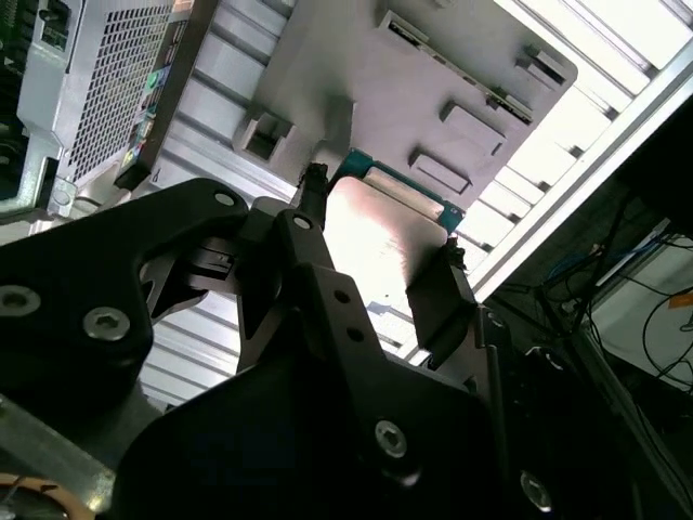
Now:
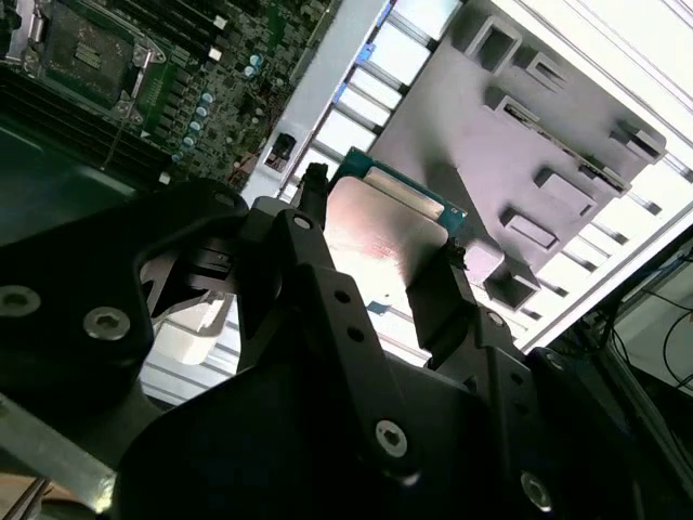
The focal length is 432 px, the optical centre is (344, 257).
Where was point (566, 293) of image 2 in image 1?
[492, 248]
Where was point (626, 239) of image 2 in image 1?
[549, 187]
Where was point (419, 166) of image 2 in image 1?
[317, 103]
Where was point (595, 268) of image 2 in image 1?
[519, 219]
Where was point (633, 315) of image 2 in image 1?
[611, 302]
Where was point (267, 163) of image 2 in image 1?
[44, 38]
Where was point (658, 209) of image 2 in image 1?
[581, 152]
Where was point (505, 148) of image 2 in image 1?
[403, 79]
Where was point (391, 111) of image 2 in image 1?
[276, 37]
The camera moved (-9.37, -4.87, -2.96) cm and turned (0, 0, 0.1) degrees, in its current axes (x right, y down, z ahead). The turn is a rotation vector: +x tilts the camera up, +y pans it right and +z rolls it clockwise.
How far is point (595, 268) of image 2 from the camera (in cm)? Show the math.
In image 1: (519, 219)
Lens distortion: small
Without the rotation = (519, 219) rotated by (0, 0, -0.1) degrees = (519, 219)
Disparity in x = 519 - 595 = -76 px
Pixels from centre = 519 - 344 = 175 px
Depth = (focal length * move right - pixels from centre * move ahead) / disparity = (432 * (-9.37) - 175 * (-2.96)) / (-76) = (-4047.84 - (-518)) / (-76) = -3529.84 / (-76) = 46.4 cm
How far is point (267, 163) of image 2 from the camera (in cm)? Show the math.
In image 1: (44, 38)
Lens distortion: small
Without the rotation = (44, 38) rotated by (0, 0, -0.1) degrees = (44, 39)
Disparity in x = 44 - 267 = -223 px
Pixels from centre = 44 - 344 = -300 px
Depth = (focal length * move right - pixels from centre * move ahead) / disparity = (432 * (-9.37) - (-300) * (-2.96)) / (-223) = (-4047.84 - 888) / (-223) = -4935.84 / (-223) = 22.1 cm
